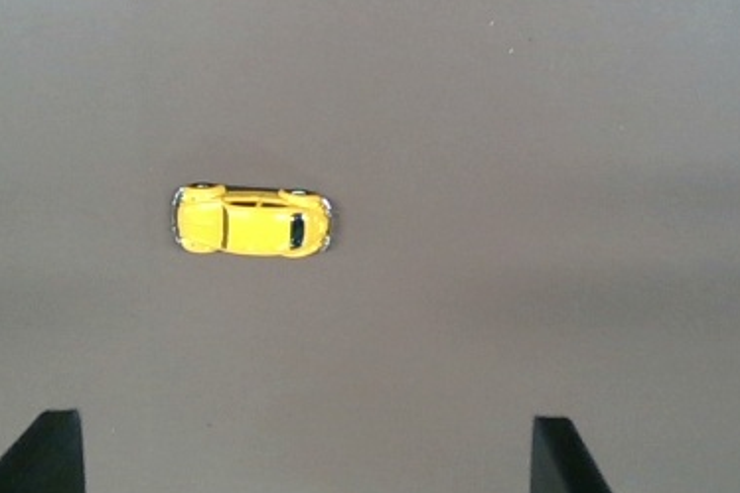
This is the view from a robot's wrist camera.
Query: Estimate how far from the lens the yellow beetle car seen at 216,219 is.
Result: 52.5 centimeters.
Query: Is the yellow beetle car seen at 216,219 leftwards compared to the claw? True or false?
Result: True.
